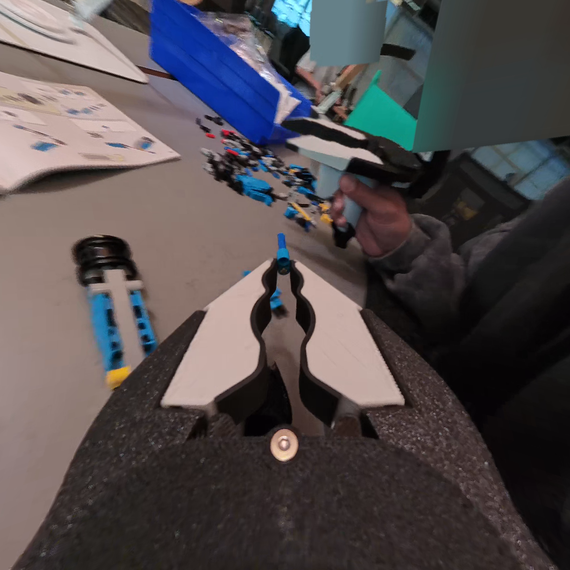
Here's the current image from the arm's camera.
**am i right that the spot at <259, 8> is further from camera than the spot at <508, 241>
[A] Yes
[B] No**
A

**Is the camera more than 50 centimetres away from the spot at <85, 132>?
[A] Yes
[B] No**
B

**From where this photo was taken, how far away is the spot at <501, 231>?
[A] 33 centimetres
[B] 12 centimetres
[C] 20 centimetres**
A

**Would you say the spot at <401, 21> or the spot at <556, 507> is farther from the camera?
[A] the spot at <401, 21>
[B] the spot at <556, 507>**
A

**Work out how far the spot at <91, 178> is from the camera's viewpoint.
[A] 6 centimetres
[B] 14 centimetres
[C] 9 centimetres
[D] 21 centimetres**
D

